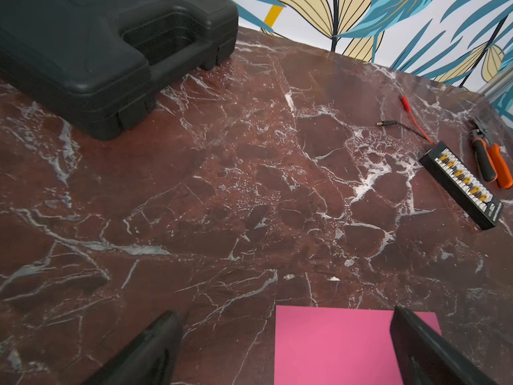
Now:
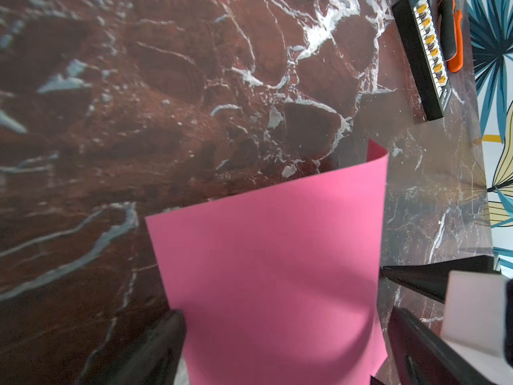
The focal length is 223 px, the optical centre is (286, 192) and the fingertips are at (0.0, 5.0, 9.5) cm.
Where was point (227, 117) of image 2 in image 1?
[314, 234]
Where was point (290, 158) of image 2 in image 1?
[349, 255]
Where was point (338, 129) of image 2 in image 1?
[383, 239]
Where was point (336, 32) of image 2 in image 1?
[375, 185]
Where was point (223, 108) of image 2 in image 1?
[312, 230]
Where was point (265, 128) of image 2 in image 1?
[333, 239]
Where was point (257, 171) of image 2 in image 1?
[330, 261]
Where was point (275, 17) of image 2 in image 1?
[337, 186]
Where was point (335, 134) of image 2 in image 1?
[381, 242]
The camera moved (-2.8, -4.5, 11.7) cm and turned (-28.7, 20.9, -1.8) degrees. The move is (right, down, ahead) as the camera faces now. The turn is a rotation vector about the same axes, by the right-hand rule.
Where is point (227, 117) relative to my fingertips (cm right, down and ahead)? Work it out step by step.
Same point in image 1: (314, 234)
Lens distortion: small
With the camera's turn undone = (314, 234) rotated by (28.7, -20.9, 1.8) degrees = (230, 117)
Shift in x = 230 - 227 = 3 px, too small to triangulate
Depth by eye ≈ 11.8 cm
Right of the camera ≈ -3.1 cm
Down from the camera ≈ -3.7 cm
Offset = (right, down, depth) - fingertips = (-3.1, -3.7, 11.8) - (0.0, 5.0, 9.5) = (-3.1, -8.7, 2.3) cm
Between the fingers? no
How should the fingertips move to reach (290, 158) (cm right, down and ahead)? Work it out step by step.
Same point in image 1: (349, 255)
Lens distortion: small
With the camera's turn undone = (349, 255) rotated by (28.7, -20.9, 1.8) degrees = (264, 140)
Shift in x = 264 - 290 = -26 px
Pixels from centre = 264 - 286 = -22 px
Depth = (focal length · move right - pixels from centre · move ahead) / shift = (223 · (-2.8) - (-22) · 11.7) / (-26) = (-624.4 - (-257.4)) / (-26) = -367 / (-26) = 14.1 cm
Right of the camera ≈ 0.3 cm
Down from the camera ≈ -2.0 cm
Offset = (right, down, depth) - fingertips = (0.3, -2.0, 14.1) - (0.0, 5.0, 9.5) = (0.3, -7.0, 4.6) cm
Between the fingers? no
